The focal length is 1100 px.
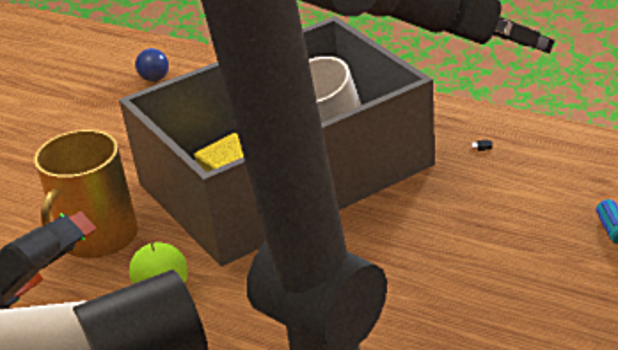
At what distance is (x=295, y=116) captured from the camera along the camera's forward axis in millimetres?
757

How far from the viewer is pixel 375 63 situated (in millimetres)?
1350

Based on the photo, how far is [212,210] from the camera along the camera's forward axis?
1.17 metres

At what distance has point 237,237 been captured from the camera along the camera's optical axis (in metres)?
1.21

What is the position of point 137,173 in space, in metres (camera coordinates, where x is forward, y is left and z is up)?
(1.348, 0.204, 0.001)

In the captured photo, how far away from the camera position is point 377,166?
128.2 centimetres

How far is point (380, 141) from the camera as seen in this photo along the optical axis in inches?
49.86

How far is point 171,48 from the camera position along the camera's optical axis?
63.94 inches

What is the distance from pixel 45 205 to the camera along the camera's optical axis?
1184 millimetres

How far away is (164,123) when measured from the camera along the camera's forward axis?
1330 millimetres
